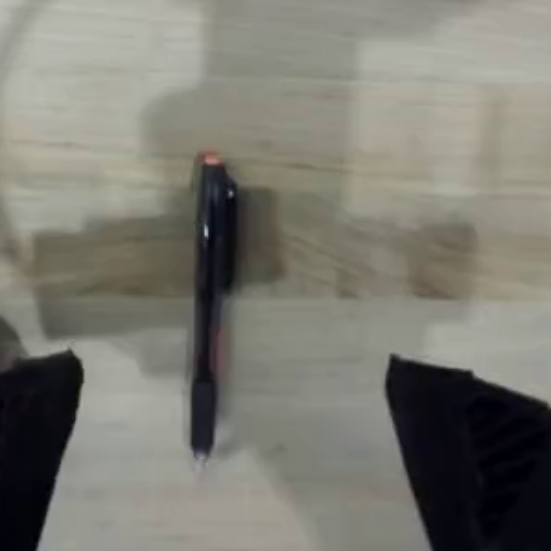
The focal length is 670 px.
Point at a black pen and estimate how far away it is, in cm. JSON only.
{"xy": [216, 192], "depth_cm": 26.8}
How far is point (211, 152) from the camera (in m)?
0.272
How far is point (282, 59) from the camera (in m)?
0.263
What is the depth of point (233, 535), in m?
0.332
